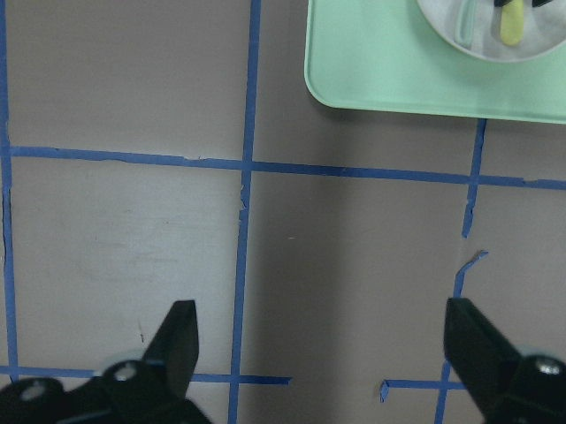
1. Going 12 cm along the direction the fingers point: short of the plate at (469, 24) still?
Yes.
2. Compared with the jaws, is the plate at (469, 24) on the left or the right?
Right.
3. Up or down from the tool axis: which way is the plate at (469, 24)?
Up.
